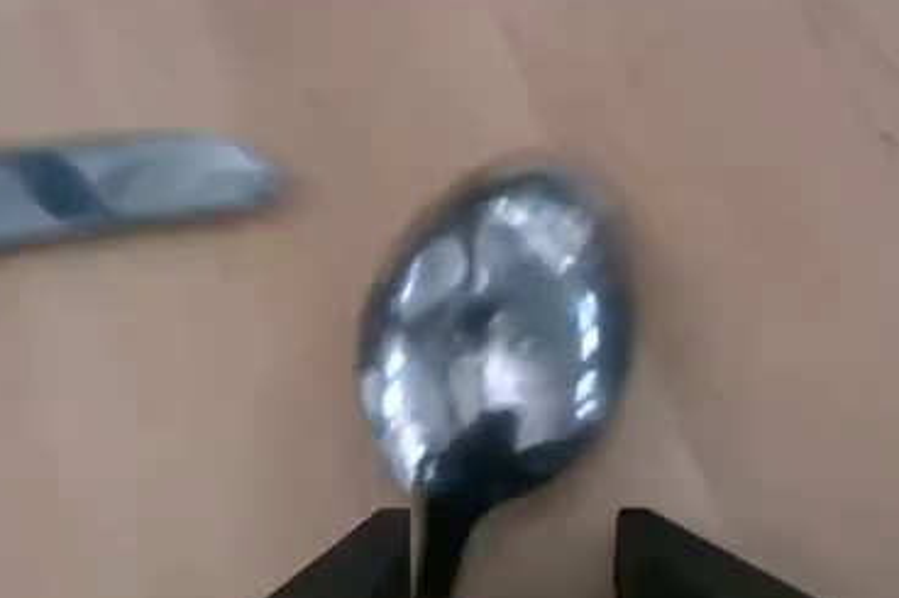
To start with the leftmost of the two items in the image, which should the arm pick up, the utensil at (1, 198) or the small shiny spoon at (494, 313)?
the utensil

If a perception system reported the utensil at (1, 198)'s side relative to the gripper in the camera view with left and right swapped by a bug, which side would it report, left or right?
right

